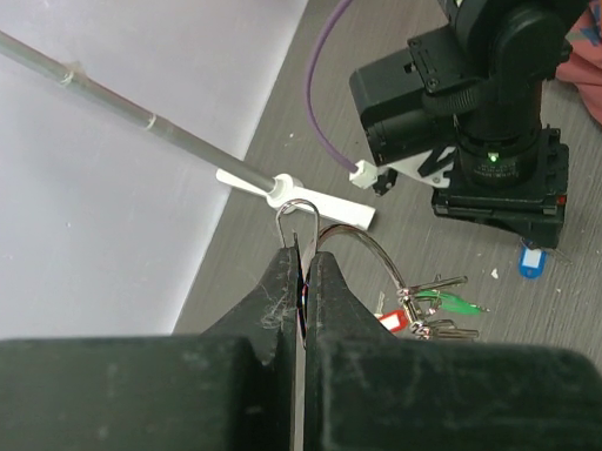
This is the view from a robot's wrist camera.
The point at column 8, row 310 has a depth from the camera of 680 millimetres.
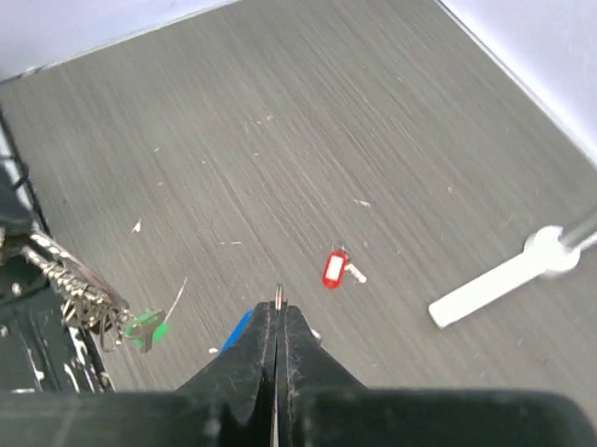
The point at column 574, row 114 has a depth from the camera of 714 millimetres.
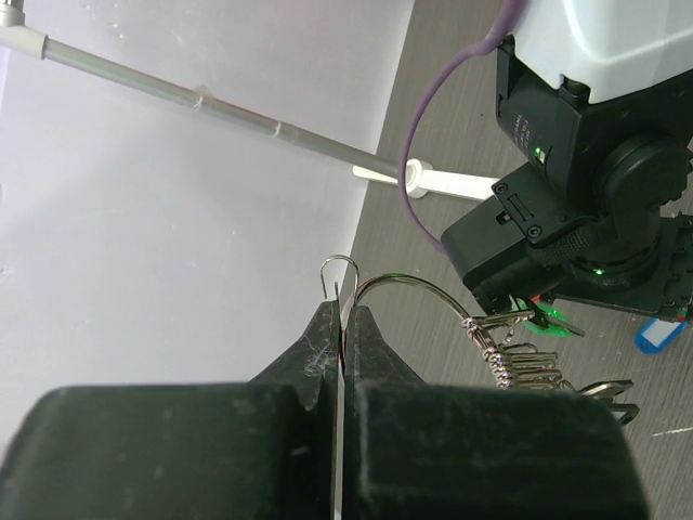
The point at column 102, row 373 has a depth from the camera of 714 millimetres.
